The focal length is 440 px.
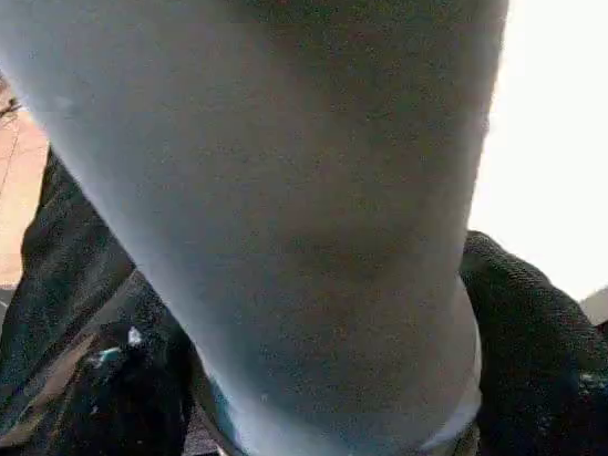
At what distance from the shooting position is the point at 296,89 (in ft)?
0.134

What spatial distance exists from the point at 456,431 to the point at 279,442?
3.0 cm

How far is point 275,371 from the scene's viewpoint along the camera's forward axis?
0.215 ft

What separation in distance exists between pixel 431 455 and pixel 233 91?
6.8cm

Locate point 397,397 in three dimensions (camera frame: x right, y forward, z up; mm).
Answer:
(15, 71, -28)

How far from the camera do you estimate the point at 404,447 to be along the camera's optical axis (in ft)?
0.245

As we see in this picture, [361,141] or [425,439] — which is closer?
[361,141]

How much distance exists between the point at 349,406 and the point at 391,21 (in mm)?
57

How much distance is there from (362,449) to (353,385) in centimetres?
1.5

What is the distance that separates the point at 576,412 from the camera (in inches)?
2.43

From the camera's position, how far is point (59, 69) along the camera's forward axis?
39mm

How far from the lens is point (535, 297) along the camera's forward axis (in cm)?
7.4

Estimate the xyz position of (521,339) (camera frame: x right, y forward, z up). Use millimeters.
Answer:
(35, 70, -18)

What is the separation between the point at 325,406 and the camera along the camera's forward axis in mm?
70

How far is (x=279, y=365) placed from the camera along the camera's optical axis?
6.5 cm

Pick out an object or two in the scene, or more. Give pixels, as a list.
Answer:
- leg [295, 174]

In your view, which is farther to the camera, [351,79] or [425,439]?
[425,439]
